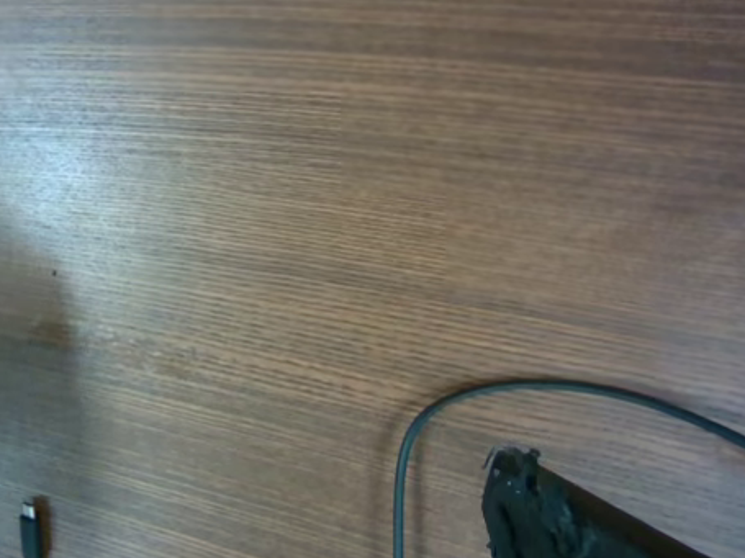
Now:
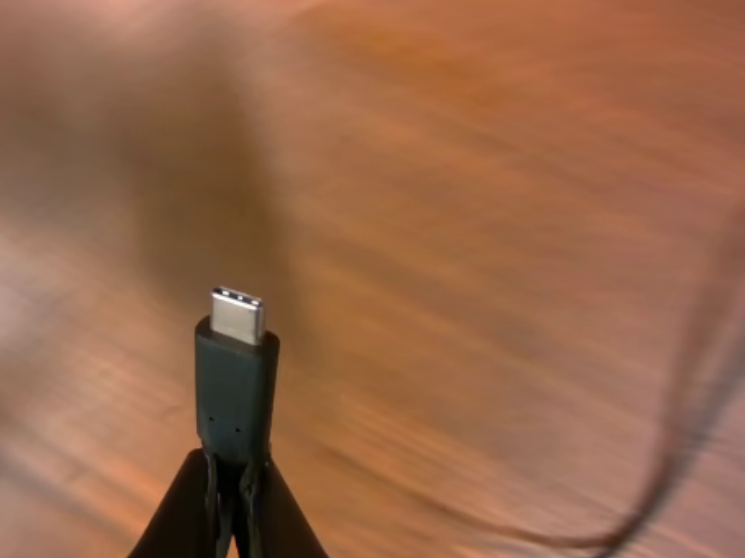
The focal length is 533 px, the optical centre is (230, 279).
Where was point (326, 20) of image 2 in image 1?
[49, 329]
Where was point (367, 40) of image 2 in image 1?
[80, 338]
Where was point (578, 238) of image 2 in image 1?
[268, 455]
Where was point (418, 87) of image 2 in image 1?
[122, 365]
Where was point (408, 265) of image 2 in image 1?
[157, 502]
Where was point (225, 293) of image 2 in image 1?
moved
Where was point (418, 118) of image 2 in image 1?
[129, 387]
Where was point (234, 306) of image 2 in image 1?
moved
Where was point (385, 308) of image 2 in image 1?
[152, 541]
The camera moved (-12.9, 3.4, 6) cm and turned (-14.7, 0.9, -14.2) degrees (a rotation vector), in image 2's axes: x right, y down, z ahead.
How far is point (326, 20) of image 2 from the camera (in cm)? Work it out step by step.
Same point in image 1: (49, 329)
Lens distortion: small
Corrected for the turn = (49, 329) rotated by (14.7, -0.9, 14.2) degrees = (46, 144)
Parallax in x = 46 - 326 = -280 px
Pixels from centre = 46 - 230 = -184 px
Depth = (focal length * move right - pixels from centre * move ahead) / parallax = (533 * (-12.9) - (-184) * 6) / (-280) = (-6875.7 - (-1104)) / (-280) = -5771.7 / (-280) = 20.6 cm
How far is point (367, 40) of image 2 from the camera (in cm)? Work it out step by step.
Same point in image 1: (80, 338)
Lens distortion: small
Corrected for the turn = (80, 338) rotated by (14.7, -0.9, 14.2) degrees = (76, 161)
Parallax in x = 76 - 367 = -291 px
Pixels from centre = 76 - 230 = -154 px
Depth = (focal length * move right - pixels from centre * move ahead) / parallax = (533 * (-12.9) - (-154) * 6) / (-291) = (-6875.7 - (-924)) / (-291) = -5951.7 / (-291) = 20.5 cm
